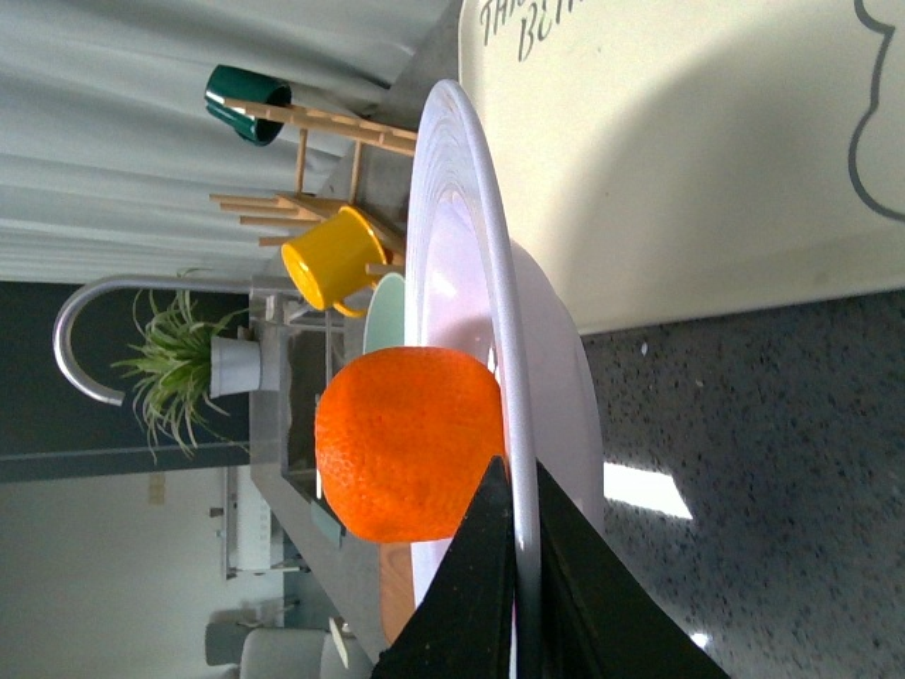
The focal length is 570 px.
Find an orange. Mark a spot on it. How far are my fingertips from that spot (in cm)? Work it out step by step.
Where the fingertips would meet: pixel (497, 473), depth ~ 10.0 cm
Orange: pixel (410, 416), depth ~ 15.6 cm
Forward = object depth - fingertip depth = 15.6 - 10.0 = 5.6 cm
Right of the fingertips ~ -2.0 cm
Down from the fingertips ~ -0.3 cm
Total distance = sqrt(forward**2 + right**2 + down**2) = sqrt(5.6**2 + (-2.0)**2 + (-0.3)**2) = 6.0 cm
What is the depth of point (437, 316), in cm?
23.4
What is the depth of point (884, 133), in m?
0.16
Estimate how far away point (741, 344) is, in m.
0.21
